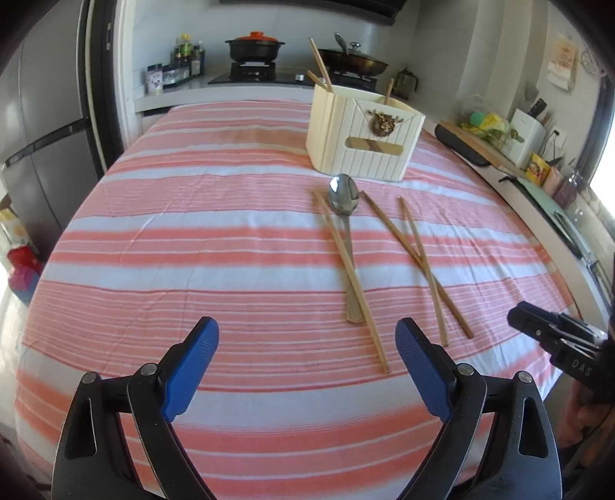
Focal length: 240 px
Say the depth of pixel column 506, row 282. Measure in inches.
9.7 in
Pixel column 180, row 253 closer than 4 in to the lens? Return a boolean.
False
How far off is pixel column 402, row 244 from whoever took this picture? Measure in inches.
10.3 in
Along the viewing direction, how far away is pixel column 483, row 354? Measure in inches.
6.7 in
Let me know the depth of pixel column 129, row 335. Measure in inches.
5.6 in
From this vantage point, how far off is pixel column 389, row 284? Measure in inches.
8.5 in
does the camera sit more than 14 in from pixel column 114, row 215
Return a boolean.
False
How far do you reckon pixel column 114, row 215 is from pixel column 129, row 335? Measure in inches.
6.9 in
